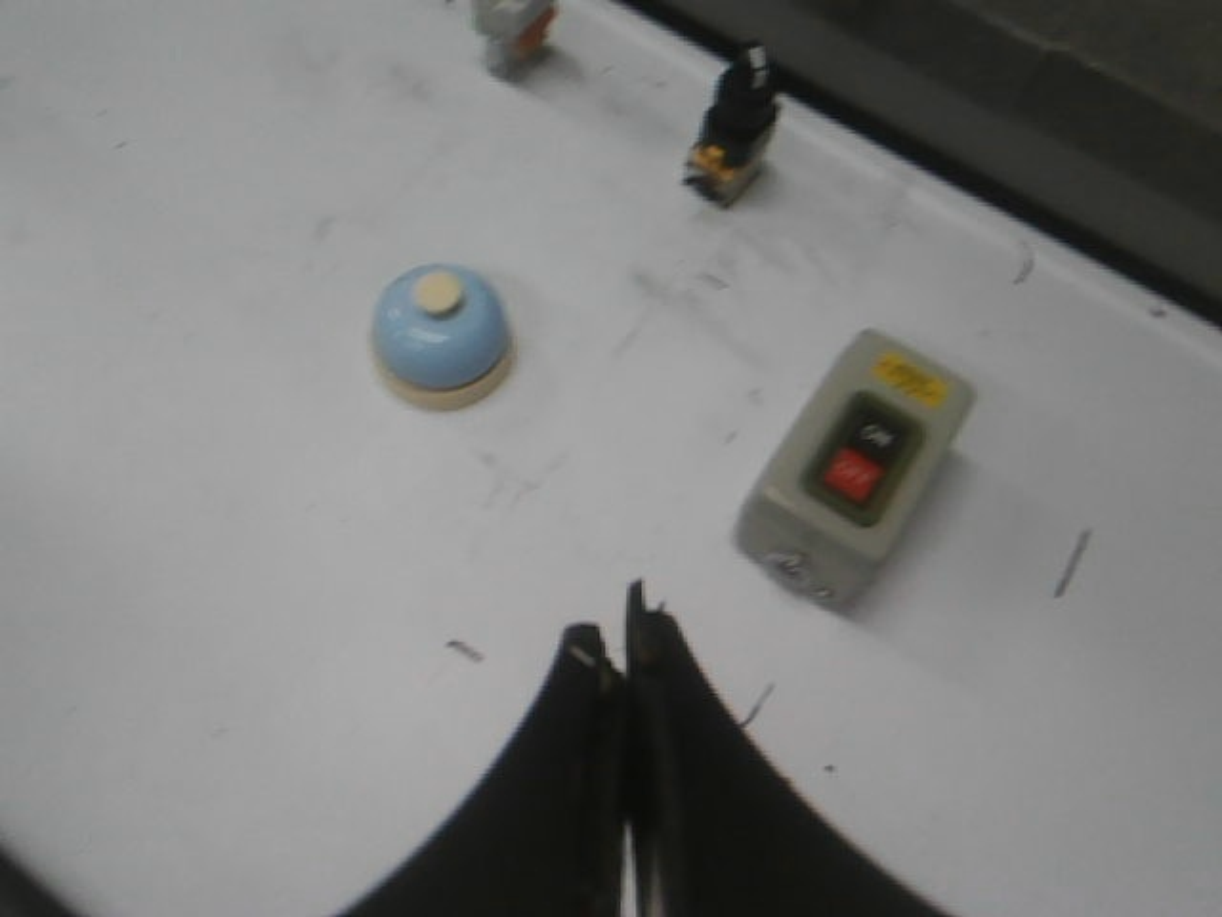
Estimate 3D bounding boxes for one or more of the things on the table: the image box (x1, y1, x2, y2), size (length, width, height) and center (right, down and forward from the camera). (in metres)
- gray switch box: [737, 331, 974, 608]; [0.101, 0.055, 0.054]; [0.097, 0.006, 0.390] m

